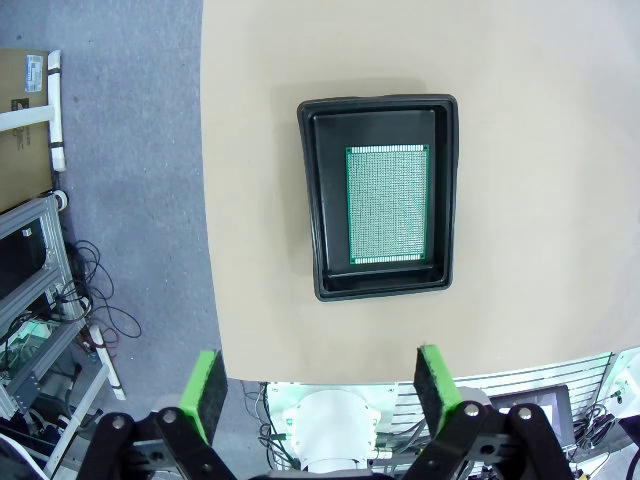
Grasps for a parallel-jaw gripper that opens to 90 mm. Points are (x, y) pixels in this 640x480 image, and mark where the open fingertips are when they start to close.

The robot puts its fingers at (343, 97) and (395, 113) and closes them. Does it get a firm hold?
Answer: No

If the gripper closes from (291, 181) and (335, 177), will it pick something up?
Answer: Yes

